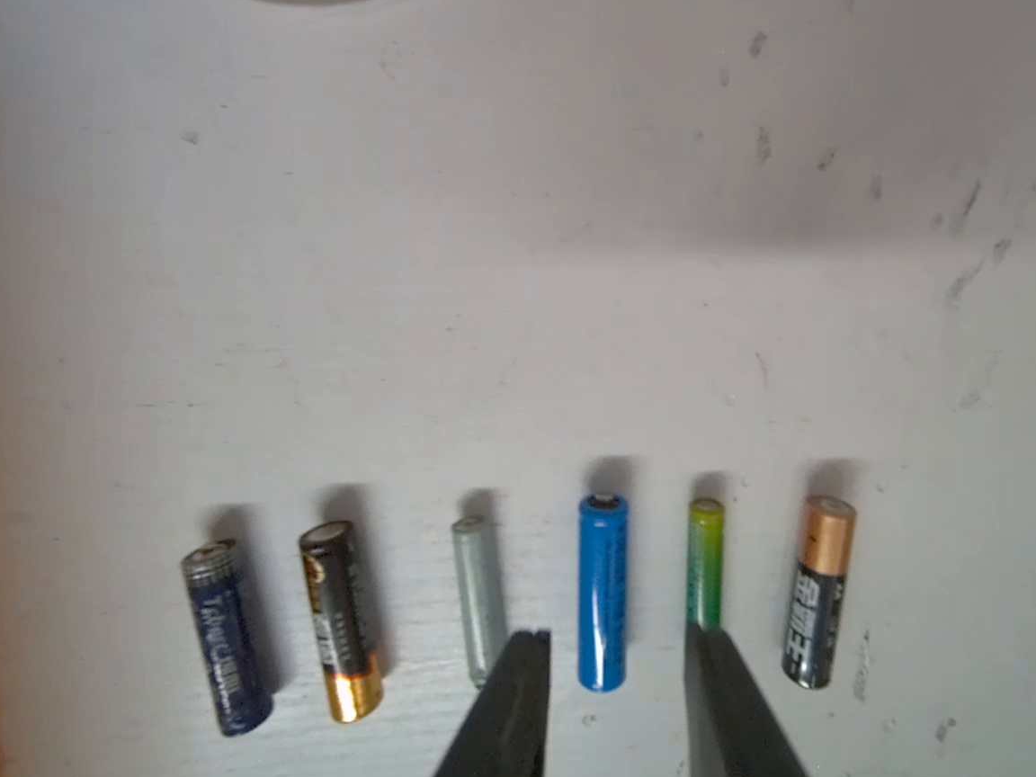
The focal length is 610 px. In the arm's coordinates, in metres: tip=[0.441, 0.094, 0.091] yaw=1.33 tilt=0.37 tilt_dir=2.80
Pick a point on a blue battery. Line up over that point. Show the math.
Blue battery: at (602, 590)
Spot straight below the gripper: (602, 490)
Error right in the picture ≈ 0.000 m
Error up in the picture ≈ -0.025 m
Picture right, in the arm's axes = (cos(yaw), sin(yaw)) = (cos(1.33), sin(1.33)) = (0.238, 0.971)
Picture up, in the arm's axes = (-sin(yaw), cos(yaw)) = (-0.971, 0.238)
Move = error right × picture right + error up × picture up = 0.000 × (0.238, 0.971) + (-0.025) × (-0.971, 0.238) = (0.024, -0.006) m
Target = tip + move = (0.441, 0.094) + (0.024, -0.006) = (0.465, 0.088) m
Distance to move = √(0.024² + (-0.006)²) = 0.025 m
Lined up before the move (within 0.02 m)? 0.025 ≥ 0.02, so no
